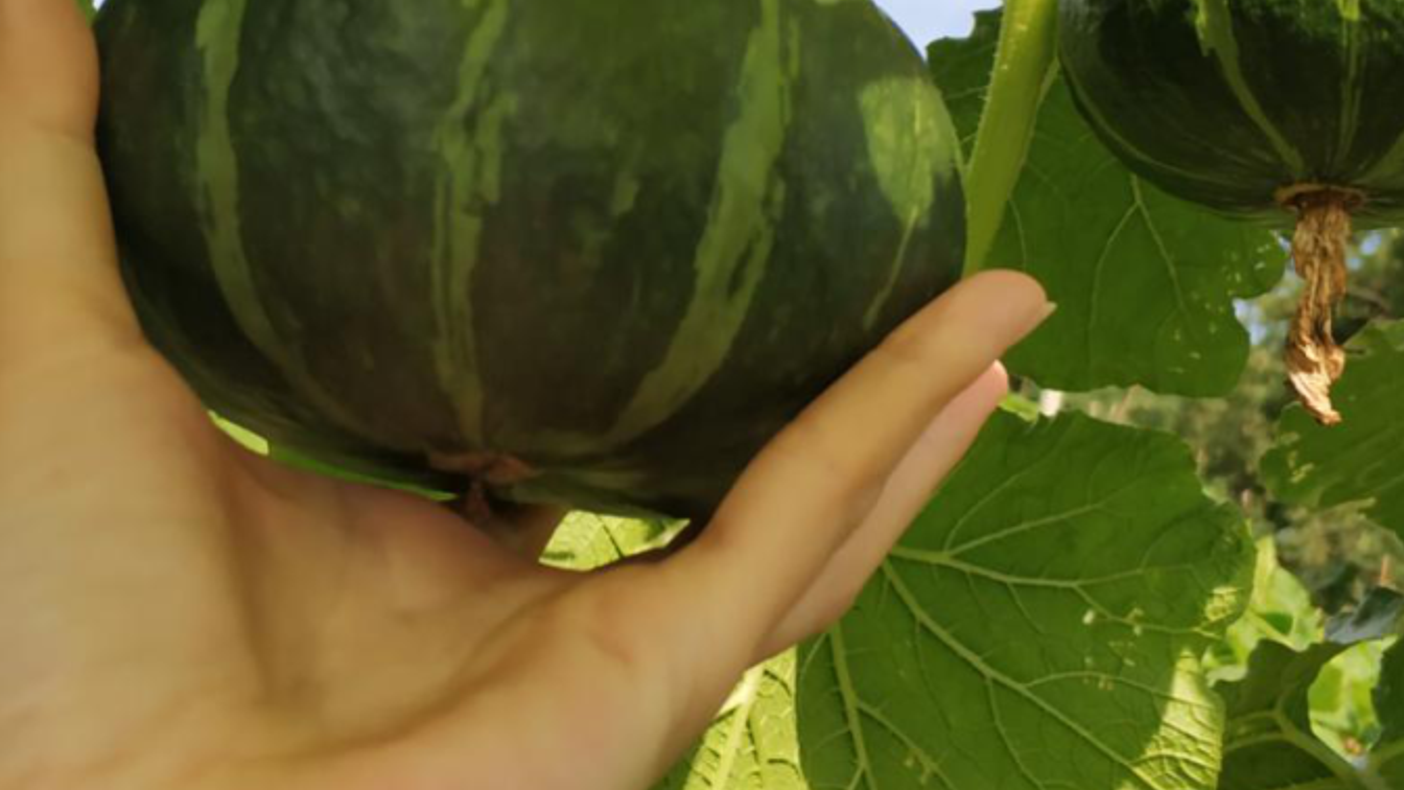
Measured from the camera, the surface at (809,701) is 0.670 m away.
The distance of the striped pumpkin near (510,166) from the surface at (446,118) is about 0.012 m.
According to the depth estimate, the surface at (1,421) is 0.420 m from the camera.
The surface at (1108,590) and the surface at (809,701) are 0.073 m apart.
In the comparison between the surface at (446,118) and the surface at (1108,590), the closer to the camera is the surface at (446,118).
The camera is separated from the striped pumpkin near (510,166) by 0.426 m.
